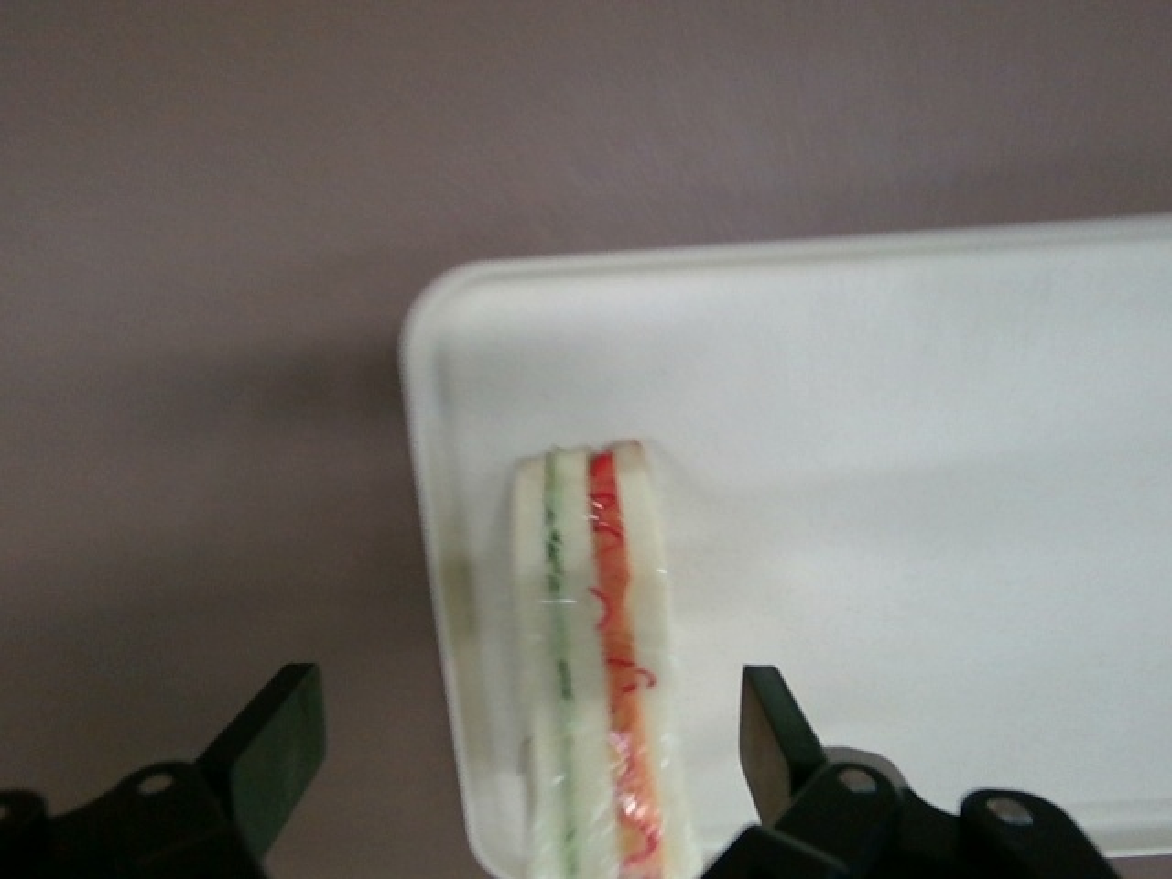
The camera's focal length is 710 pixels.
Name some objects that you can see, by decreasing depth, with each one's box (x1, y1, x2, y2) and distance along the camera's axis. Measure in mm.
- white tray: [403, 218, 1172, 877]; 273 mm
- wrapped sandwich: [513, 441, 701, 879]; 203 mm

